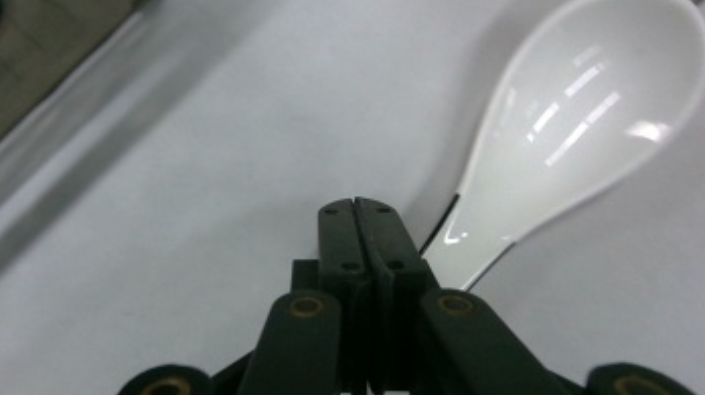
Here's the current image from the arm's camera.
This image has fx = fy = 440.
Let me know whether the white ceramic spoon at x=602, y=82 exceeds 0.09 m in width.
A. No B. Yes

A

How far off is the white ceramic spoon at x=602, y=82 from whoever took this picture?
A. 0.167 m B. 0.106 m

B

